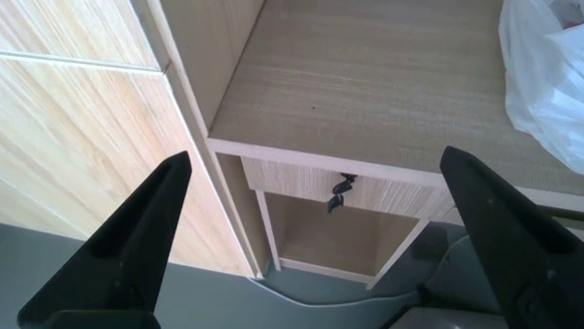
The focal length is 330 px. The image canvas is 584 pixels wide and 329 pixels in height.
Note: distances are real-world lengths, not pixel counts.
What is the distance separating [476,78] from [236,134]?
301 mm

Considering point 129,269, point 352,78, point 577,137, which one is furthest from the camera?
point 352,78

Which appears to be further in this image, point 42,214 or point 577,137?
point 42,214

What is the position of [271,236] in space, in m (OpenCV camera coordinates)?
(-0.044, 0.151, 0.669)

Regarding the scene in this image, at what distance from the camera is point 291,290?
886 millimetres

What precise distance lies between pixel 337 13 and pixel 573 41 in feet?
0.923

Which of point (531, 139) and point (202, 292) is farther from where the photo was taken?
point (202, 292)

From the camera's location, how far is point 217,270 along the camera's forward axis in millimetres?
840

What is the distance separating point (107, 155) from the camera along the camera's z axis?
0.401 m

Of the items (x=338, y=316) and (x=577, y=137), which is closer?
(x=577, y=137)

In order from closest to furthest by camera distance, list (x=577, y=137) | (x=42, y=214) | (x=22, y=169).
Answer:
1. (x=577, y=137)
2. (x=22, y=169)
3. (x=42, y=214)

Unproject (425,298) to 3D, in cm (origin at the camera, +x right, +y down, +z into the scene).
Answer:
(35.5, 36.0, 86.4)

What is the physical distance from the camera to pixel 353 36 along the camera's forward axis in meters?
0.446

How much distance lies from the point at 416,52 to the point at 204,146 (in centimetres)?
29.7

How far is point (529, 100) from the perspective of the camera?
325mm

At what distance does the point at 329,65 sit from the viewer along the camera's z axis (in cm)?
41.5

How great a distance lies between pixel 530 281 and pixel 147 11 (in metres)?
0.263

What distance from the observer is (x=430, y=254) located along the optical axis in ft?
3.043

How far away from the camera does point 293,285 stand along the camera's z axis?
2.932ft

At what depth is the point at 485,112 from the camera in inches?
14.72

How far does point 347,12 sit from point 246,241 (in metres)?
0.441

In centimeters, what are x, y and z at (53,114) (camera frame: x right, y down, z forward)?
(-26.3, -5.5, 34.5)

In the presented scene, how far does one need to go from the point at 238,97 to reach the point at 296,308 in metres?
0.671
